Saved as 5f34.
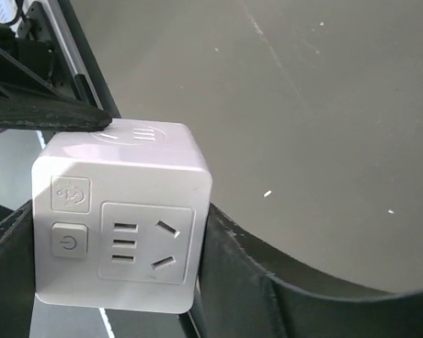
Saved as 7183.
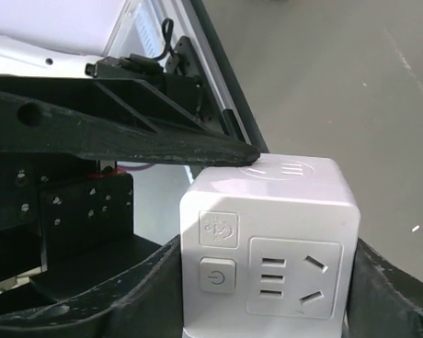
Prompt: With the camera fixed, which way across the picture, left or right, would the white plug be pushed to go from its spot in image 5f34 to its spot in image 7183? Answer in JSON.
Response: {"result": "right"}

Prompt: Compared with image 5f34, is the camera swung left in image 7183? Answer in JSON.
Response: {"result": "yes"}

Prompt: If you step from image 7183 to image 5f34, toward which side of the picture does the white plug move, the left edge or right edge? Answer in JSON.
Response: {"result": "left edge"}

